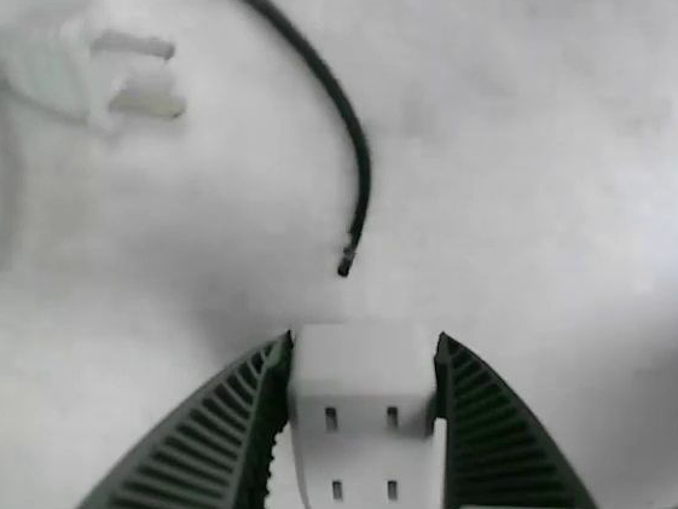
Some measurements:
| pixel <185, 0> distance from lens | 4.0 inches. |
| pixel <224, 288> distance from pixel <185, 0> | 2.8 inches. |
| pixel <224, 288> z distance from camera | 5.8 inches. |
